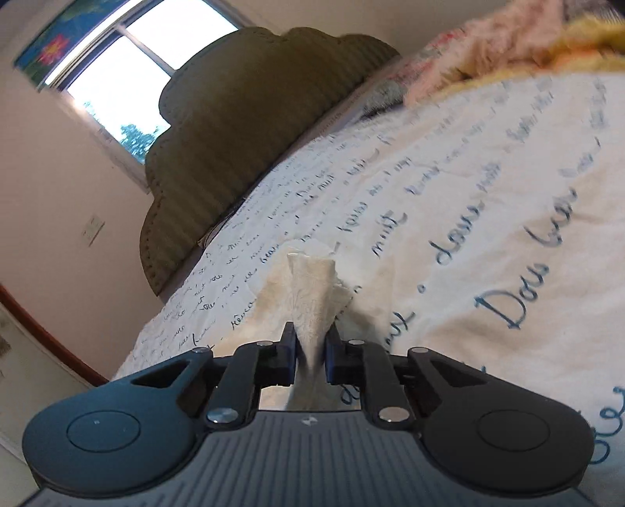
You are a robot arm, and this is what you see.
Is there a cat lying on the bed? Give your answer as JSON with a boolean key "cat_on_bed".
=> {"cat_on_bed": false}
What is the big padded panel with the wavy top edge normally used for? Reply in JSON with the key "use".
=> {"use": "supporting or cushioning the head and back at the end of a bed"}
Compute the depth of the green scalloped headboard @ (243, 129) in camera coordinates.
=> 1.39 m
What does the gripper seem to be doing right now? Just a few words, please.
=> Pinching and lifting pale fabric
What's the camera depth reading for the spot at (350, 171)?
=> 0.36 m
